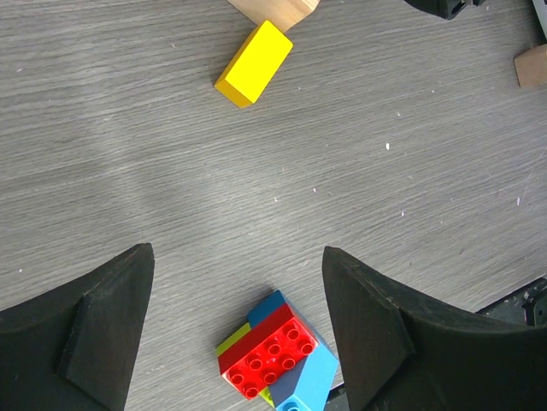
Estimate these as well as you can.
**Taking depth into account, what's the distance between pixel (227, 145) and pixel (230, 99)? [mm] Just the number.**
31

**Let me know the depth of pixel (351, 354). [mm] Just the number.**
113

**Looking at this photo, what's the depth of pixel (29, 136)? [mm] Just the number.**
205

**So is pixel (0, 290) further from the camera than 130 millimetres, would you say? (yes/no)**
Yes.

